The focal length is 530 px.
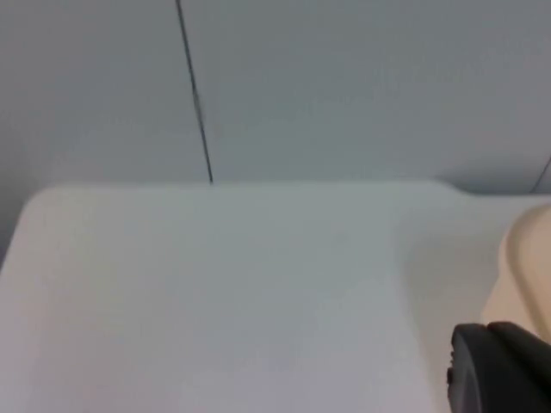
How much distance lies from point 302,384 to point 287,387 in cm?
1.4

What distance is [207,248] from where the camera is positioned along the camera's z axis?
1.920 ft

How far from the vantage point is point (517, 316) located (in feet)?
1.326

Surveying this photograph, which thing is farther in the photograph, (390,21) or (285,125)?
(285,125)

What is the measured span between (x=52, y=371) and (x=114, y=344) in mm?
58

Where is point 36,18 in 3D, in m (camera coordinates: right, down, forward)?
(-0.207, -0.169, 0.455)

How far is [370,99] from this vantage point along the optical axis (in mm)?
541

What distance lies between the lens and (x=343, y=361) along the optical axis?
0.498 metres

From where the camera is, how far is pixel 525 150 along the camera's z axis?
0.609 metres

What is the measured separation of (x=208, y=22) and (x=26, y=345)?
34.6cm

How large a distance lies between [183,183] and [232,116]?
129 mm

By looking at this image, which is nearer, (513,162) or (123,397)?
(123,397)

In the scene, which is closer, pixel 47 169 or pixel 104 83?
pixel 104 83

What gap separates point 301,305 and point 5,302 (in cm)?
30.0

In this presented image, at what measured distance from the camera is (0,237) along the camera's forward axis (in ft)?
2.368

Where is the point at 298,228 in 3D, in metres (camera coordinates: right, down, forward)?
(0.023, 0.014, 0.604)

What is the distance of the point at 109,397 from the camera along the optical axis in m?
0.475

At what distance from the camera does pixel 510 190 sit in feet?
2.189

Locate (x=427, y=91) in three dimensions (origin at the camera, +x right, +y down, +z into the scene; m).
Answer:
(0.150, -0.126, 0.536)

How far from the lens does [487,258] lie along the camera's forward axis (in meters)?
0.578

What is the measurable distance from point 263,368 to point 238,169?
24.0 cm
